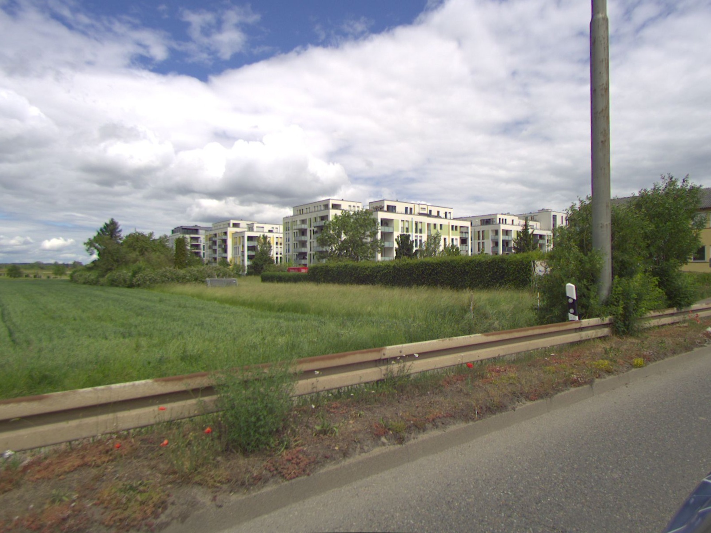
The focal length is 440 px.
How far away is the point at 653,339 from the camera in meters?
7.24

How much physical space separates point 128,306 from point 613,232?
27.5m

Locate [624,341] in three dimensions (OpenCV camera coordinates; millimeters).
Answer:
(4158, 1113, 6765)

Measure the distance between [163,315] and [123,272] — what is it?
1953 inches

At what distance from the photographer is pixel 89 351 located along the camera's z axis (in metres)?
10.6

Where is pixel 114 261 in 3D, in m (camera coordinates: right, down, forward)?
(-42.18, -0.87, 78.15)

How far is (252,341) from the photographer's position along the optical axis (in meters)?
12.6

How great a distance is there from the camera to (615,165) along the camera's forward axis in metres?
7.45

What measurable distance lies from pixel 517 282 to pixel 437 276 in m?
8.98

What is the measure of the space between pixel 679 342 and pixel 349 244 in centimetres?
5846

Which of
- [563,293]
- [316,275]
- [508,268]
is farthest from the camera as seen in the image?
[316,275]

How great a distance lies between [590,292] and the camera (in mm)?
7360

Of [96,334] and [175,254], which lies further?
[175,254]

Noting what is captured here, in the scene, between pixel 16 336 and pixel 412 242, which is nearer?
pixel 16 336

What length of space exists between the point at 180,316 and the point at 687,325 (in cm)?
1979

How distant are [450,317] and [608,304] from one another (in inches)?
335

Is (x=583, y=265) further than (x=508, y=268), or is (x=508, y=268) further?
(x=508, y=268)

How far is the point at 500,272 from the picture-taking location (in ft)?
129

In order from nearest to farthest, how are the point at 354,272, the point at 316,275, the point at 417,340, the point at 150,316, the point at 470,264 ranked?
the point at 417,340, the point at 150,316, the point at 470,264, the point at 354,272, the point at 316,275

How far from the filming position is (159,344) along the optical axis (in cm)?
1276

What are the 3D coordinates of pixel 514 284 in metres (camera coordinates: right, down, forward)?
(13.85, 1.53, 38.10)

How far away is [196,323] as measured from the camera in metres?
17.5

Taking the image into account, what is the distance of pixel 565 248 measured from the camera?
25.7 ft
